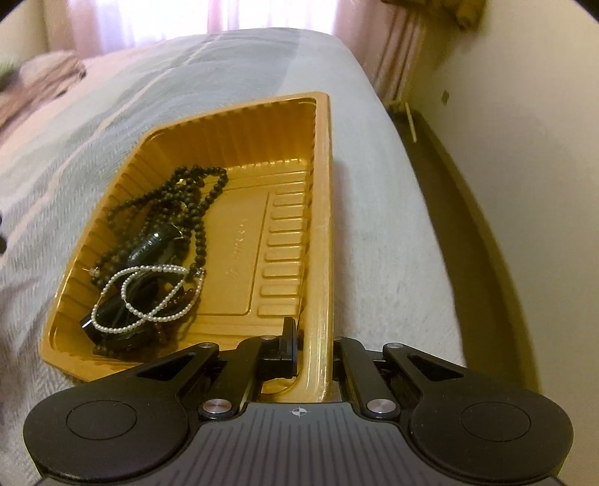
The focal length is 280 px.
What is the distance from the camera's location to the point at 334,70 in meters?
0.572

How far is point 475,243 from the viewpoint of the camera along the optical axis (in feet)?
4.070

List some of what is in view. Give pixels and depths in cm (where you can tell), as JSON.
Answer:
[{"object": "white pearl strand", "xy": [149, 295]}, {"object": "dark bead necklace", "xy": [195, 197]}, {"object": "yellow plastic tray", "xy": [323, 224], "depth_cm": 14.5}]

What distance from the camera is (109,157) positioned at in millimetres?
326

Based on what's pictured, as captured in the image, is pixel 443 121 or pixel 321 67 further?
pixel 443 121

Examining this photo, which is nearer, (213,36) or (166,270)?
(166,270)

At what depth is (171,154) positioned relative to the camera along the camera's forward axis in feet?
0.879

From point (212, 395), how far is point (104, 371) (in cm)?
10.2

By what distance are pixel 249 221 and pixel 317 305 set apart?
143 millimetres

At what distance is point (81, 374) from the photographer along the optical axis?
0.116 metres

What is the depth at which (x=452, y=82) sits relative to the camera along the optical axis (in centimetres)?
127.6

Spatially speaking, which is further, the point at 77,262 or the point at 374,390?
the point at 77,262

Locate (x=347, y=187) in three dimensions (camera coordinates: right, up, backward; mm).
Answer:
(54, 87, -286)

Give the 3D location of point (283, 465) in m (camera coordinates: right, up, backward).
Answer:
(-0.002, -0.035, -0.041)

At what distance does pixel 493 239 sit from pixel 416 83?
121.7 cm

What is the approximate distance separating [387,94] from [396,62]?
0.259 metres

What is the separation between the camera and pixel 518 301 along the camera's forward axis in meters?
0.963

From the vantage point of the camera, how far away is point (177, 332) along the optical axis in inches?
7.71
